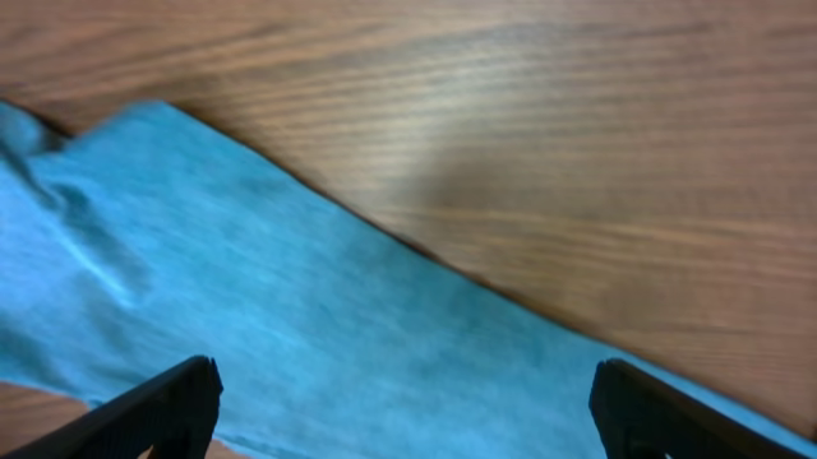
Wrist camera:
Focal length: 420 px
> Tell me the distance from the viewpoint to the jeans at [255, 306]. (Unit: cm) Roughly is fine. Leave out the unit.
31
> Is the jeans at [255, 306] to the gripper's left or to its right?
left
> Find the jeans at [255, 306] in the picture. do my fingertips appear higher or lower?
lower
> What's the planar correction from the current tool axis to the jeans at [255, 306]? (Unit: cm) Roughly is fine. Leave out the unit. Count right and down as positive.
-11, 11
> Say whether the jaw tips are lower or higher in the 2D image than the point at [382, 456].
higher
